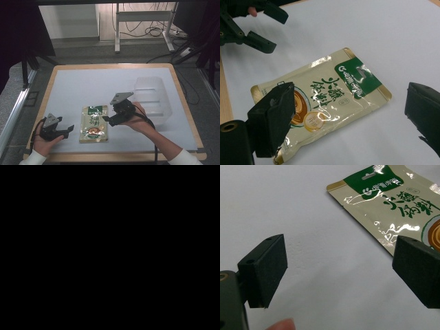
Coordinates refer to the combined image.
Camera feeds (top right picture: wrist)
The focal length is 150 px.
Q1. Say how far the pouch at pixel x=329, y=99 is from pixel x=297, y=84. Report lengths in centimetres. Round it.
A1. roughly 6 cm

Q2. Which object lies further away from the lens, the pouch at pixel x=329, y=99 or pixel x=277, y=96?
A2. the pouch at pixel x=329, y=99

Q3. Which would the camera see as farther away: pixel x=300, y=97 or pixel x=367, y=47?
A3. pixel x=367, y=47

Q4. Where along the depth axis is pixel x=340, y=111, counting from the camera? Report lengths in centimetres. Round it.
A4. roughly 21 cm

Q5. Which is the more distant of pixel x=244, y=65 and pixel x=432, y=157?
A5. pixel x=244, y=65

